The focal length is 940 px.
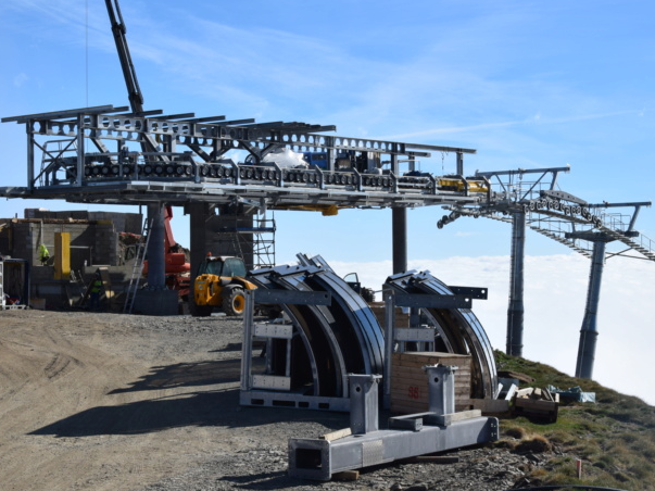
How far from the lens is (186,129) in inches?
1241

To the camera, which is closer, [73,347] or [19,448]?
[19,448]

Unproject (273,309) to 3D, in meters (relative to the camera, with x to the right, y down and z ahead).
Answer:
(-1.45, 1.70, 25.16)

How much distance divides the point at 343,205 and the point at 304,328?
2357 centimetres

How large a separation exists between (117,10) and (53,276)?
14718 mm

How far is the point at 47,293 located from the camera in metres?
33.9

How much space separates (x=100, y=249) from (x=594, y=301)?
22.6 metres

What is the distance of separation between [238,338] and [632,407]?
11.2 meters

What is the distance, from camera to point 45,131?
30.0 m

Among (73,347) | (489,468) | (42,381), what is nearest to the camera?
(489,468)

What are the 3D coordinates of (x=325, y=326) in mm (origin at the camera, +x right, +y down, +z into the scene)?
(-37, 1338, 15589)

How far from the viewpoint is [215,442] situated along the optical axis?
527 inches

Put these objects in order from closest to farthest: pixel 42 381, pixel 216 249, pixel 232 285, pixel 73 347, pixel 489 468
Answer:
1. pixel 489 468
2. pixel 42 381
3. pixel 73 347
4. pixel 232 285
5. pixel 216 249

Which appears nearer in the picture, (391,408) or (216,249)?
(391,408)

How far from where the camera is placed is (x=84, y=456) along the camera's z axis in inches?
488

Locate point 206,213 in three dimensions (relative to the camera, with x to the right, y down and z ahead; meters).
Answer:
(-4.85, -1.29, 37.69)

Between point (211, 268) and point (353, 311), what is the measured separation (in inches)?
670

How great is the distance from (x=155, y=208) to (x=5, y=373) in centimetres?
1392

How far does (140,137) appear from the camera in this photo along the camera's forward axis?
30862 mm

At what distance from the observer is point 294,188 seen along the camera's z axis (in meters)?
34.2

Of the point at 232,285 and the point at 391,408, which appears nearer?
the point at 391,408

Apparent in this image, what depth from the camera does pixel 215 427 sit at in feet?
47.5

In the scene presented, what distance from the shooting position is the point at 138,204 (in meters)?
33.3
